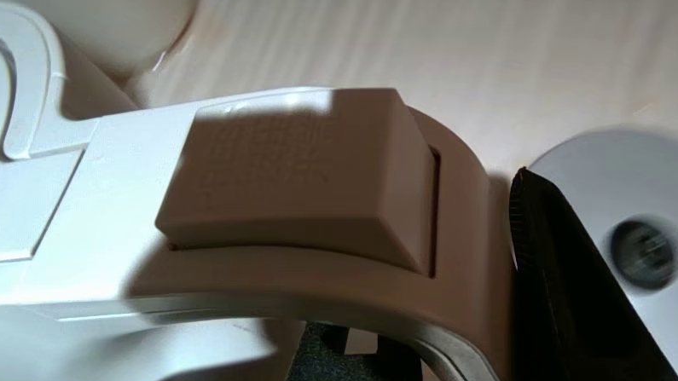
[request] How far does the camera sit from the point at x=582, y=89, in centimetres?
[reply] 29.5
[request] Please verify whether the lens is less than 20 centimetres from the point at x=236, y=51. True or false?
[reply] False
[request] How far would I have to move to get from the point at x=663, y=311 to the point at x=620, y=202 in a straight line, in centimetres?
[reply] 5.7
